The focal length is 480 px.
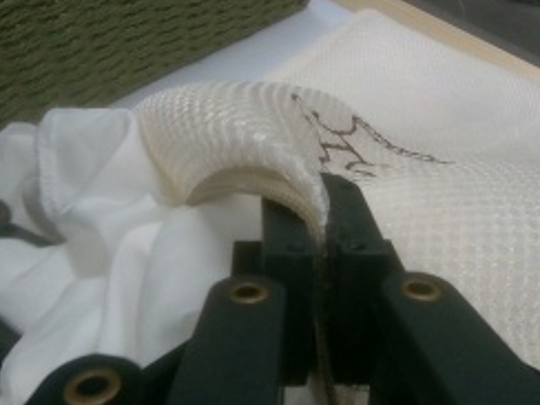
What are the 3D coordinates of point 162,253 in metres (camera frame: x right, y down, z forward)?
(-0.026, 0.012, 0.116)

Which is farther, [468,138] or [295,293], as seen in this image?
[468,138]

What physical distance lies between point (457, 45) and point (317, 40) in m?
0.131

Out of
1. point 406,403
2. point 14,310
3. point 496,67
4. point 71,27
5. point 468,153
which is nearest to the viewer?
point 406,403

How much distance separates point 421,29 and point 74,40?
30.8 centimetres

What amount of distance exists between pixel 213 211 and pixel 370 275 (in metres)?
0.052

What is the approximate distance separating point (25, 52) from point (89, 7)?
0.047 metres

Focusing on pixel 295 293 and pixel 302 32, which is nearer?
pixel 295 293

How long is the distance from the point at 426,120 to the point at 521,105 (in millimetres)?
82

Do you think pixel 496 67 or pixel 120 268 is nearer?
pixel 120 268

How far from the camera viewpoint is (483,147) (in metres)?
0.340

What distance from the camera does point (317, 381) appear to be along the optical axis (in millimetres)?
85

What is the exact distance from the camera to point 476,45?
0.440 meters

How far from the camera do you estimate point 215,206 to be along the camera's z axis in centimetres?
12.0

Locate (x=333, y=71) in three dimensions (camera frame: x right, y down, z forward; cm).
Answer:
(5.0, -10.5, 38.1)

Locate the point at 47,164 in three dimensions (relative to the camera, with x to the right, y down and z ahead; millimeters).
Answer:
(-76, -13, 162)

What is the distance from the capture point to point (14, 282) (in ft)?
0.453

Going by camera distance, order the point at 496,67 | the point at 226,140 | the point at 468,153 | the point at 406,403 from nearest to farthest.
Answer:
the point at 406,403
the point at 226,140
the point at 468,153
the point at 496,67

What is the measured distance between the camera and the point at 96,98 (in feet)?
1.098

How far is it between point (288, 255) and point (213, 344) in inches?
0.90

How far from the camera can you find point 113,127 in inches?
6.34

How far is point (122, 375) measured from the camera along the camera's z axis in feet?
0.190

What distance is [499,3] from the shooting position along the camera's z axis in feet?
5.828
